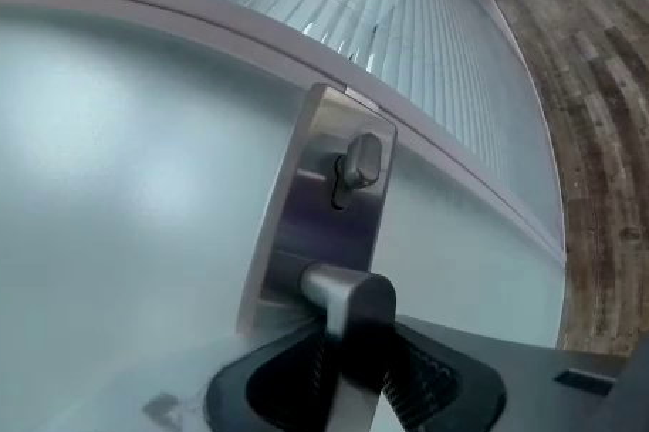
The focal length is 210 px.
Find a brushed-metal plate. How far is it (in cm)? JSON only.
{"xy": [308, 203], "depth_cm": 11.2}
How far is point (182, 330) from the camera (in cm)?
11.3
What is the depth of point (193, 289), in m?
0.12
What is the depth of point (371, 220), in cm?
12.3
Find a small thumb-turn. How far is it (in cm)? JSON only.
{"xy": [362, 166], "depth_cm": 10.8}
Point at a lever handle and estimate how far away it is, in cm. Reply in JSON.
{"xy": [345, 293], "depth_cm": 8.3}
